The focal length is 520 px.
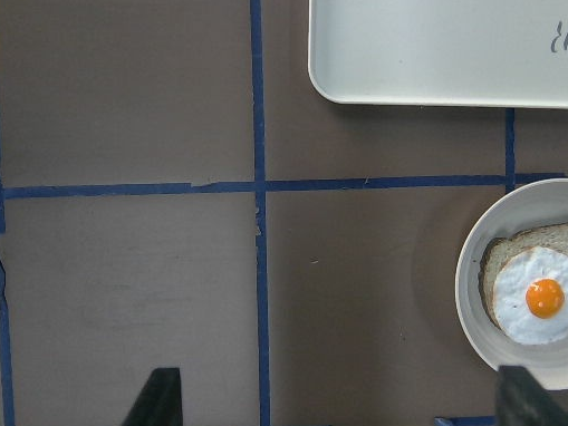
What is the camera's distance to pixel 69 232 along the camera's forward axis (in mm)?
482

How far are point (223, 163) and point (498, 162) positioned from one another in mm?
261

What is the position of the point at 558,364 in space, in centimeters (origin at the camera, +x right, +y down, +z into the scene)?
(26.3, 14.5, 49.5)

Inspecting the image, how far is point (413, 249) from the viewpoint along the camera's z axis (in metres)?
0.494

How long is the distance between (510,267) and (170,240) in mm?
316

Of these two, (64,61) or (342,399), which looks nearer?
(64,61)

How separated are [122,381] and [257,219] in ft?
0.654

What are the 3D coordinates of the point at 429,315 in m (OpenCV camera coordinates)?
(0.140, 0.098, 0.500)

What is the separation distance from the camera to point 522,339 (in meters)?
0.479

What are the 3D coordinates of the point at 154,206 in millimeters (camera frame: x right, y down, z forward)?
(-120, -6, 483)

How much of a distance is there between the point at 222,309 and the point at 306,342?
0.282 ft

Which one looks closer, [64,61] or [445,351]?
[64,61]

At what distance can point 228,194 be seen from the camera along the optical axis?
0.484 m

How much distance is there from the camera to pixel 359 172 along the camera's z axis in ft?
1.594

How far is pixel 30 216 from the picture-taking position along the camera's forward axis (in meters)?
0.480

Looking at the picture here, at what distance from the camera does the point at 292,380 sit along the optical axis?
0.501 meters

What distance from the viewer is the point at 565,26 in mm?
479

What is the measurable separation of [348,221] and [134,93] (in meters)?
0.231

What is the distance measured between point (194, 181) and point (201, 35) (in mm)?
134

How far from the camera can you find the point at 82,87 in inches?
18.56
